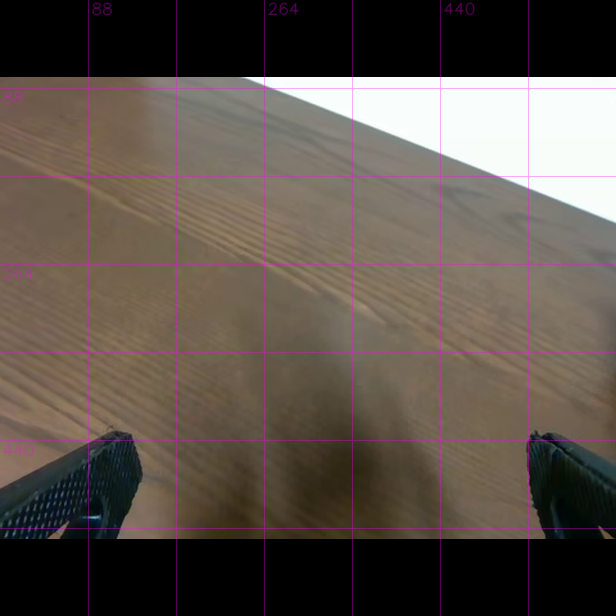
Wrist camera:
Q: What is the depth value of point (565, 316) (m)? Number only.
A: 0.389
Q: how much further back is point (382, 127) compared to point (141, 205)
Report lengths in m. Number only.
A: 0.199
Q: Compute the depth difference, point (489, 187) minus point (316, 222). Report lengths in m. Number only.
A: 0.117
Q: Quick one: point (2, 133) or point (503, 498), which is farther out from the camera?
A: point (2, 133)
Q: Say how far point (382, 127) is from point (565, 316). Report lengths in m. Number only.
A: 0.359
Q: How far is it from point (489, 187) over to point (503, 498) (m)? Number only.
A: 0.407
